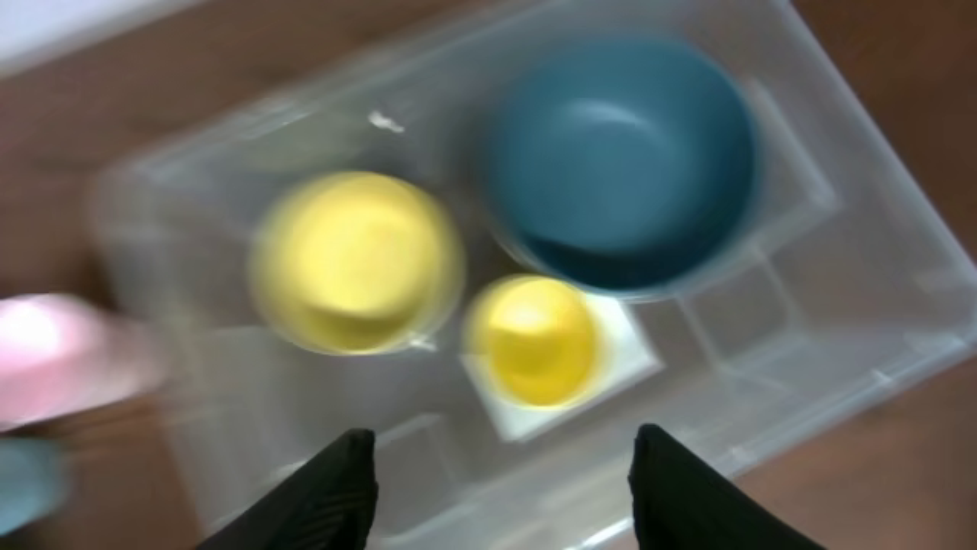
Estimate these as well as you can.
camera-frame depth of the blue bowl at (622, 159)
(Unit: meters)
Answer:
0.352m
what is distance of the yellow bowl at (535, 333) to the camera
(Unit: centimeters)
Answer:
28.9cm
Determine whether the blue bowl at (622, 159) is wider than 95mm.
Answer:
yep
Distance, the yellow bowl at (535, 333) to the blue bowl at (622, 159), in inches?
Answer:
5.9in
